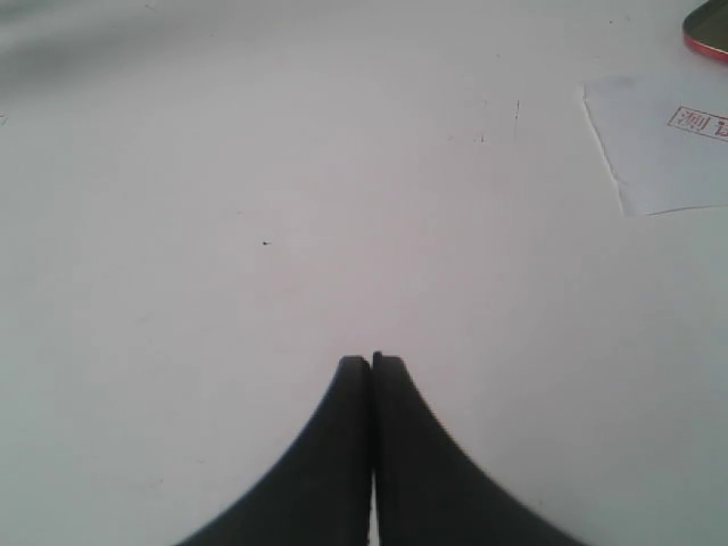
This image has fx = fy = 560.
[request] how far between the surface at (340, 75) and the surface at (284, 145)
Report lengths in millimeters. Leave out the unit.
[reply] 91
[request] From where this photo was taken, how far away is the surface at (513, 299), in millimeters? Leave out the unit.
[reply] 282
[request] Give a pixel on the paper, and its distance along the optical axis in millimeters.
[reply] (666, 141), 349 mm
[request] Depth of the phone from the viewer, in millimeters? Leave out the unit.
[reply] phone not visible
